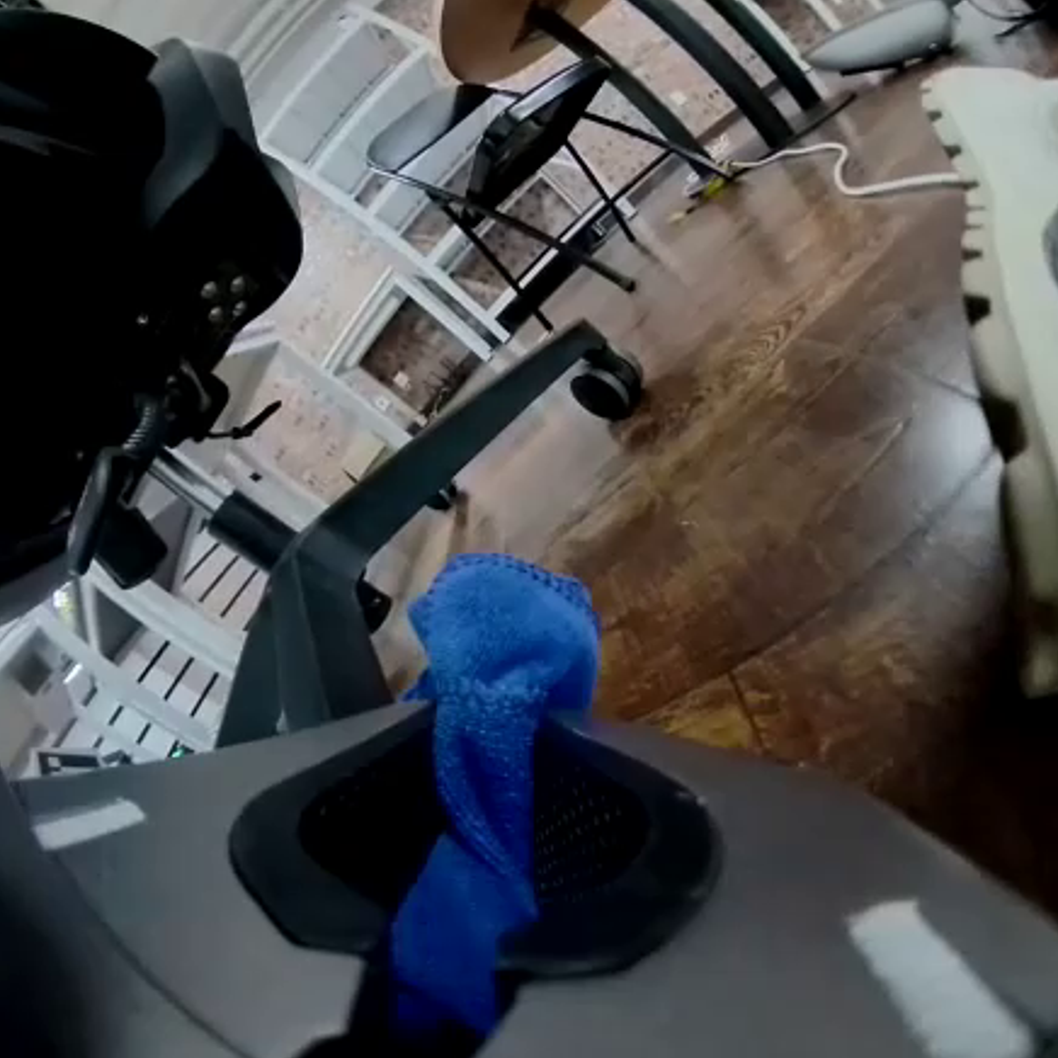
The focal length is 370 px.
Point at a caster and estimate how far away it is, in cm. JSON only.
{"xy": [610, 389], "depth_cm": 32.9}
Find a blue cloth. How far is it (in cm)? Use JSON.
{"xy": [496, 680], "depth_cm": 9.6}
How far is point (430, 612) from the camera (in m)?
0.104
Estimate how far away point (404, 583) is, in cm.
57.8
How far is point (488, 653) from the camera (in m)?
0.098
